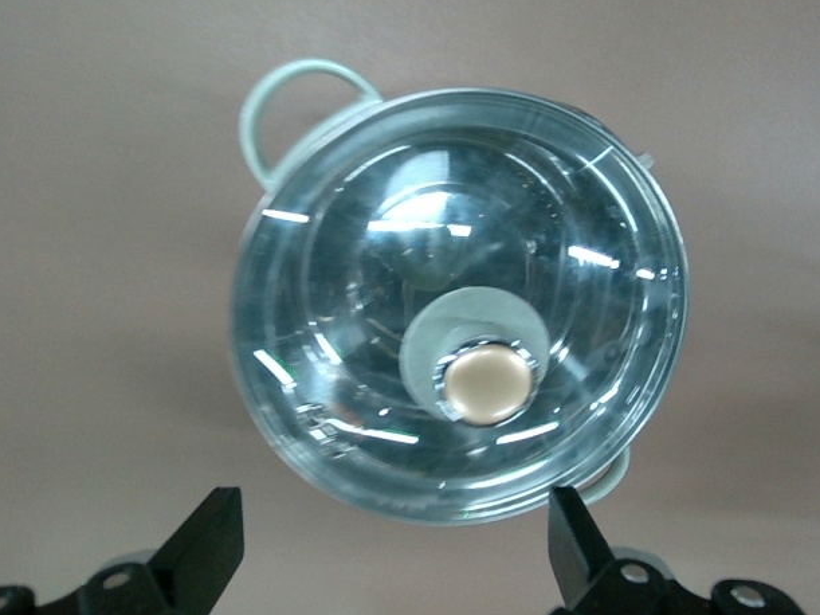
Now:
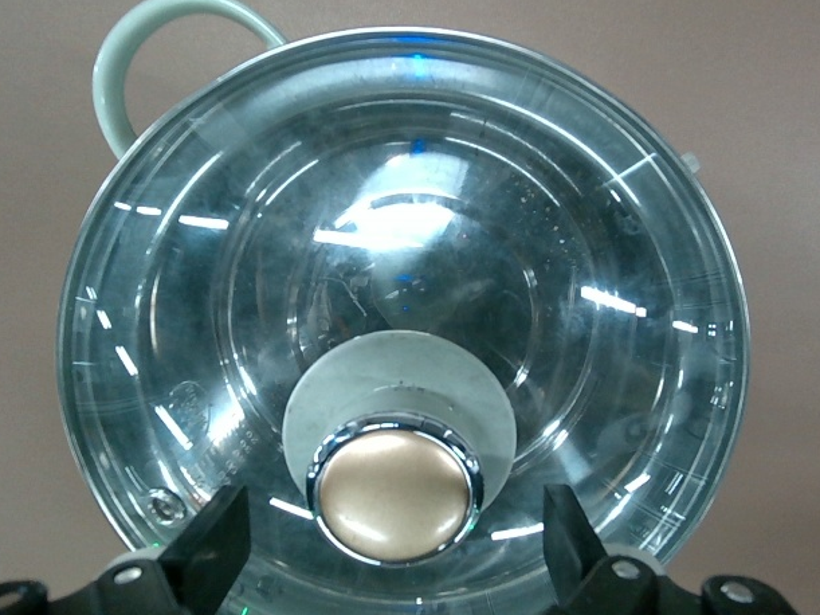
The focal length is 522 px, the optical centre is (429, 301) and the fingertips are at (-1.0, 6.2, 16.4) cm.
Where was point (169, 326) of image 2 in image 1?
[283, 297]
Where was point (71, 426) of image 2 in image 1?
[241, 368]
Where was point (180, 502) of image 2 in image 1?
[328, 411]
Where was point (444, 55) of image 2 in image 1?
[470, 101]
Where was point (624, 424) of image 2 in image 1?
[605, 349]
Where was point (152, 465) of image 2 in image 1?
[295, 391]
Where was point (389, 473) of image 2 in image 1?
[487, 370]
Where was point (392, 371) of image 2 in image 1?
[474, 312]
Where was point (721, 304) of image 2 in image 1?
[669, 255]
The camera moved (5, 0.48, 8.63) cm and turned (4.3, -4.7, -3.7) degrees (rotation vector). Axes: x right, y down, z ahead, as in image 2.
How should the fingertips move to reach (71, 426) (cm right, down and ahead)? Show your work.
Match in image 1: (241, 368)
Lens distortion: small
Without the rotation = (241, 368) rotated by (-4.3, 4.7, 3.7) degrees = (281, 395)
Disparity in x = 281 - 71 = 210 px
Pixels from centre = 281 - 429 = -148 px
Depth = (focal length * move right - pixels from centre * move ahead) / disparity = (522 * 5 - (-148) * 8.63) / 210 = (2610 - (-1277.24)) / 210 = 3887.24 / 210 = 18.5 cm
Right of the camera = (x - centre x) * depth / focal length = (71 - 429) * 18.5 / 522 = -12.7 cm
Down from the camera = (y - centre y) * depth / focal length = (426 - 301) * 18.5 / 522 = 4.4 cm
Offset = (right, down, depth) - fingertips = (-12.7, 4.4, 18.5) - (-1.0, 6.2, 16.4) = (-11.7, -1.8, 2.1) cm
Would closing now pinch that exact spot? no
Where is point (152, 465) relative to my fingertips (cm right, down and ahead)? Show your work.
Match in image 1: (295, 391)
Lens distortion: small
Without the rotation = (295, 391) rotated by (-4.3, 4.7, 3.7) degrees = (331, 422)
Disparity in x = 331 - 152 = 179 px
Pixels from centre = 331 - 429 = -98 px
Depth = (focal length * move right - pixels from centre * move ahead) / disparity = (522 * 5 - (-98) * 8.63) / 179 = (2610 - (-845.74)) / 179 = 3455.74 / 179 = 19.3 cm
Right of the camera ~ -10.4 cm
Down from the camera ~ 6.1 cm
Offset = (right, down, depth) - fingertips = (-10.4, 6.1, 19.3) - (-1.0, 6.2, 16.4) = (-9.4, -0.1, 2.9) cm
Would closing now pinch that exact spot? no
